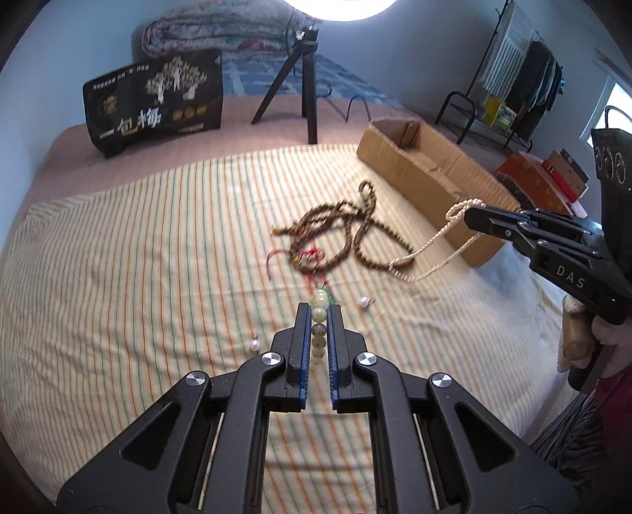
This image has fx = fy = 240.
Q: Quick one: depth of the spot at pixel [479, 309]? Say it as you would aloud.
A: two hundred forty-two millimetres
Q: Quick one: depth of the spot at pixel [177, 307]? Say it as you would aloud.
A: one hundred seventy-eight millimetres
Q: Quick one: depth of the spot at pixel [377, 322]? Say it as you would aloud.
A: two hundred ten millimetres
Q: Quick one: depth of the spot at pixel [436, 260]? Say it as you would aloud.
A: two hundred seventy-one millimetres
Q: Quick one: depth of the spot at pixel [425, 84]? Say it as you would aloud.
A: one thousand six hundred fourteen millimetres
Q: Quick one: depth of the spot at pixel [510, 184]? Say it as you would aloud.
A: one thousand two hundred eighty-eight millimetres
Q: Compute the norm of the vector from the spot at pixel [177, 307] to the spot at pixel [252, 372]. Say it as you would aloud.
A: one hundred forty-four millimetres
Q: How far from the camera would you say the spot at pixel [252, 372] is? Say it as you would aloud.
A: seventy millimetres
